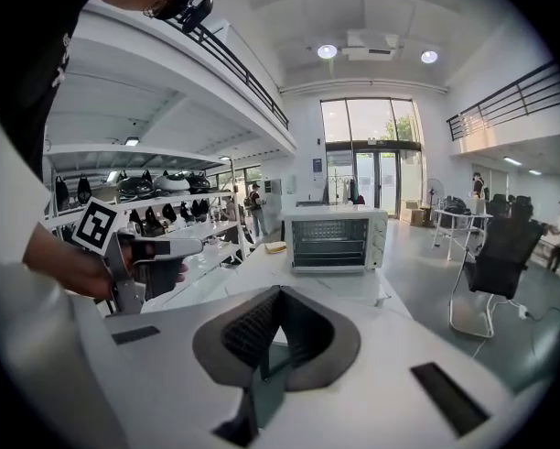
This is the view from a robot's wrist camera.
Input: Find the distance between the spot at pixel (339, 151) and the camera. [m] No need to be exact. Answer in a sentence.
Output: Along the camera's viewing axis, the spot at pixel (339, 151) is 4.1 meters out.
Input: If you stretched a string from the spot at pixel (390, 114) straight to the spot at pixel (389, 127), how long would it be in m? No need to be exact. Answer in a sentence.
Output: A string stretched from the spot at pixel (390, 114) to the spot at pixel (389, 127) would measure 0.6 meters.
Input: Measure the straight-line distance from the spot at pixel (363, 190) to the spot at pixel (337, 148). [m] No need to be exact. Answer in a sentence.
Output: The distance separating the spot at pixel (363, 190) and the spot at pixel (337, 148) is roughly 1.7 meters.
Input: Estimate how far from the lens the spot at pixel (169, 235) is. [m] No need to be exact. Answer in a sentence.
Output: The camera is separated from the spot at pixel (169, 235) by 1.5 meters.
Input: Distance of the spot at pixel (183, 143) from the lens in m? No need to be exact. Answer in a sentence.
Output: Looking through the camera, the spot at pixel (183, 143) is about 2.8 meters away.
